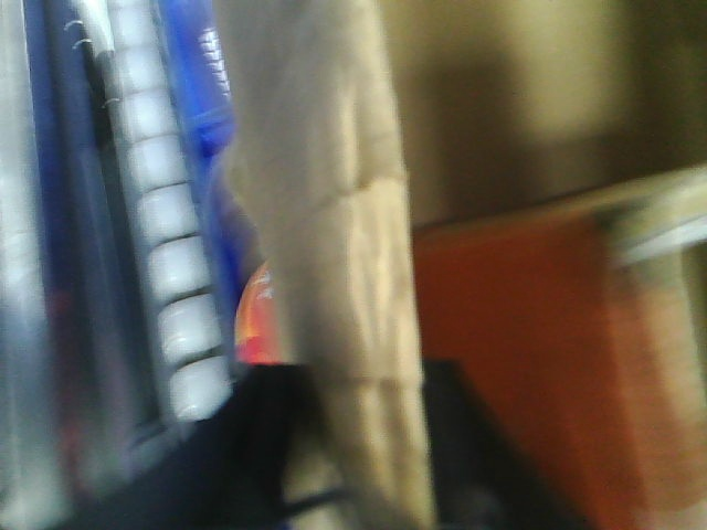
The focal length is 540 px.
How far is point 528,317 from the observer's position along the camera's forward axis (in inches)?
10.61

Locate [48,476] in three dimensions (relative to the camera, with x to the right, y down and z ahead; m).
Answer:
(-0.145, 0.116, 0.271)

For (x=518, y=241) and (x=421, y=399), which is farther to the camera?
(x=518, y=241)

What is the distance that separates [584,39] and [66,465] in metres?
0.36

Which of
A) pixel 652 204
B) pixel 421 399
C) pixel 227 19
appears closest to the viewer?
pixel 421 399

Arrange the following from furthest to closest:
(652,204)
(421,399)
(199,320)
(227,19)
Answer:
(199,320) > (652,204) > (227,19) > (421,399)

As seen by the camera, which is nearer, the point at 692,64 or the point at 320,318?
the point at 320,318

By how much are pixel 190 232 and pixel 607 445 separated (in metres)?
0.23

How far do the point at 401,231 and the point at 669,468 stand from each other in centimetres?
21.8

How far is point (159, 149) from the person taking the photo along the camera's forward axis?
322 mm

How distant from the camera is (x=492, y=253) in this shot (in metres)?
0.28

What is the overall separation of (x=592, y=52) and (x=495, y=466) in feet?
0.99

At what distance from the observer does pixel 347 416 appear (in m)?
0.09

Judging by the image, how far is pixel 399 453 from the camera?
86 mm

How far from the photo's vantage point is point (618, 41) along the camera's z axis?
31.5 centimetres

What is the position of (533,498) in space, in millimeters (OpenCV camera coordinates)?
(24, 33, 70)

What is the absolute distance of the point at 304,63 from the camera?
0.09 metres

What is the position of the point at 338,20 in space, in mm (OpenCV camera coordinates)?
(0, -35, 86)

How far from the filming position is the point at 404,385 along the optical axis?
0.291 ft

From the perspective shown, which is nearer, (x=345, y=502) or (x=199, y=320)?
(x=345, y=502)

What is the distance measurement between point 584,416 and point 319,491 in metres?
0.20

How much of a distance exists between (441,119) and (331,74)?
0.22m

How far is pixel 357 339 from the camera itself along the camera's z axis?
0.298ft
